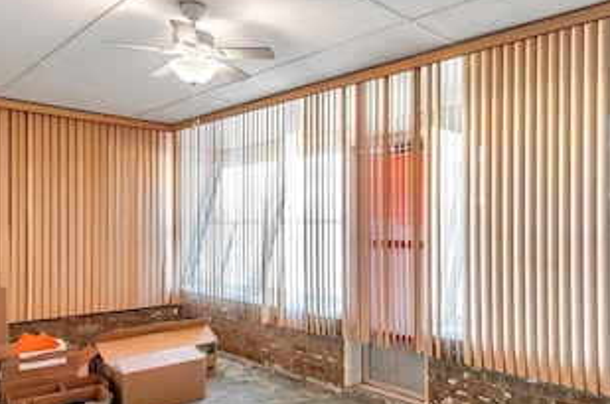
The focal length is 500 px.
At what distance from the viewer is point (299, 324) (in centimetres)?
462

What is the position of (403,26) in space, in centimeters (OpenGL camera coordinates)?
(65, 111, -314)

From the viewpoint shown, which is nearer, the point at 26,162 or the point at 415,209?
the point at 415,209

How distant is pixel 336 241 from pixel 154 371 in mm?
1745

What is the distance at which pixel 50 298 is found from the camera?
18.0ft

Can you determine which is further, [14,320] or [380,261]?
[14,320]

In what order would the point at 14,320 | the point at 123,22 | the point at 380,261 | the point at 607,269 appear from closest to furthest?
the point at 607,269 < the point at 123,22 < the point at 380,261 < the point at 14,320

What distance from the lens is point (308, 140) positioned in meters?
4.61

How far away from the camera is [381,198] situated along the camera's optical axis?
3907 mm

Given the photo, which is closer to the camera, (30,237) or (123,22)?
(123,22)

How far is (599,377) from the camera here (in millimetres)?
2600

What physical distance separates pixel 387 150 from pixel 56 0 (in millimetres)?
2302

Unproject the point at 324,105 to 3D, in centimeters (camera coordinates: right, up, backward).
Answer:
(22, 85, -448)

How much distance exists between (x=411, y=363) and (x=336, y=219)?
1357 mm

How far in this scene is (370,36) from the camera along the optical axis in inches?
131

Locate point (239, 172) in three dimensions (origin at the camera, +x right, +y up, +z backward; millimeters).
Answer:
(-637, 300, -5457)

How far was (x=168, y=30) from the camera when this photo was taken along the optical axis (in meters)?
3.32

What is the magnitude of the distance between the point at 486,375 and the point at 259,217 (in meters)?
2.77

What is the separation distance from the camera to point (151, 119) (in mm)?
6123

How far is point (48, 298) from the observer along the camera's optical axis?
547cm

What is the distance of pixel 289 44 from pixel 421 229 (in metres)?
1.61

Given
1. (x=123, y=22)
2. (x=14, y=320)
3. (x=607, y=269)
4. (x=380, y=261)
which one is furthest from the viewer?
(x=14, y=320)

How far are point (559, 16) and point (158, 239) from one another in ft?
16.3
